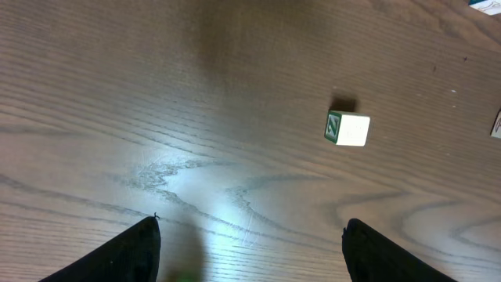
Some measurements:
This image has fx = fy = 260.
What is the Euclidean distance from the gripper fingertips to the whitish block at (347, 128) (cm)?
The distance from the fingertips to the whitish block at (347, 128) is 17.7 centimeters.
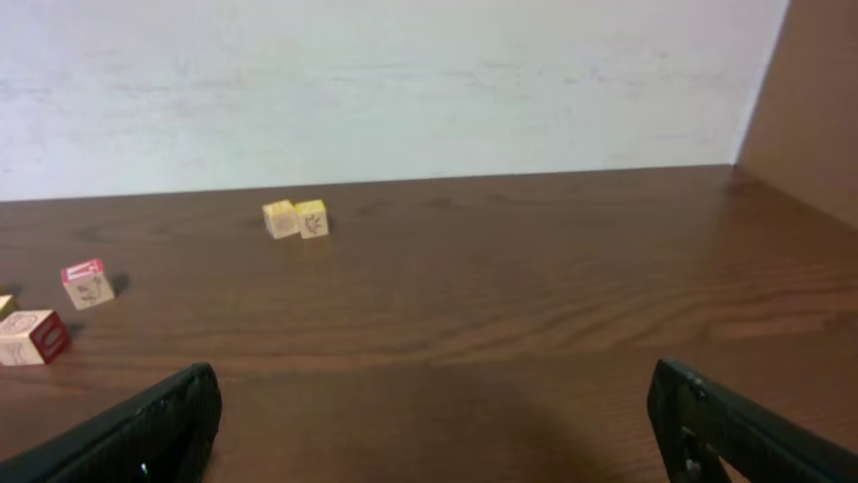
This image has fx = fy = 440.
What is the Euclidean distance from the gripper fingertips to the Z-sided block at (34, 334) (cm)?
The distance from the fingertips to the Z-sided block at (34, 334) is 36.6 centimeters.
